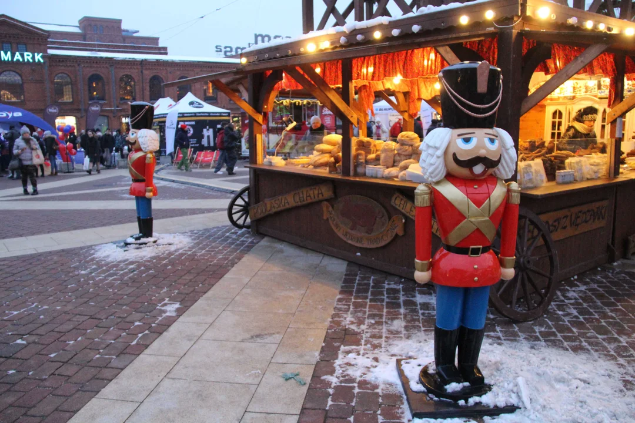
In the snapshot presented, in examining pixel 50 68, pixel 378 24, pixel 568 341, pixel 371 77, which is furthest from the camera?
pixel 50 68

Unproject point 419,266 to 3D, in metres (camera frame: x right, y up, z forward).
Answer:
(0.67, -0.36, 3.36)

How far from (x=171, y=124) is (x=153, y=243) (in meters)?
15.9

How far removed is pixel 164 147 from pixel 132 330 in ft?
75.6

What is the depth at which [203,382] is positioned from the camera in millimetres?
3865

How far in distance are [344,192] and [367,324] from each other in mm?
2388

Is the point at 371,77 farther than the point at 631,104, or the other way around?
the point at 371,77

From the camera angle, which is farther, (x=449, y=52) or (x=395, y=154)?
(x=395, y=154)

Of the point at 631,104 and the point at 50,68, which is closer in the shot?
the point at 631,104

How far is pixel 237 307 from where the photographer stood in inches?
213

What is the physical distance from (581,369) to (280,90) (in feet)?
25.1

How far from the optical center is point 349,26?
583cm

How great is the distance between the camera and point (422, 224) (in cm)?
335

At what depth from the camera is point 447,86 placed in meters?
3.26

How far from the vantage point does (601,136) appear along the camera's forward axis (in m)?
11.1

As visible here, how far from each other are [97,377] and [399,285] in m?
3.36

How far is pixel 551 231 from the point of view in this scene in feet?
18.3

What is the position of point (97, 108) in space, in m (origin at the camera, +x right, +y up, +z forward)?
(-12.16, 5.71, 28.44)

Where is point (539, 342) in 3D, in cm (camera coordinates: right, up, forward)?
(189, -111, 437)

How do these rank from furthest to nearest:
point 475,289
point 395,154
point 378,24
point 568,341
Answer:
point 395,154
point 378,24
point 568,341
point 475,289

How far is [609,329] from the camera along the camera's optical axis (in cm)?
464

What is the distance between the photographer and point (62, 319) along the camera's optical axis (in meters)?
5.16

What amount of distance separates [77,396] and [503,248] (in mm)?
3183
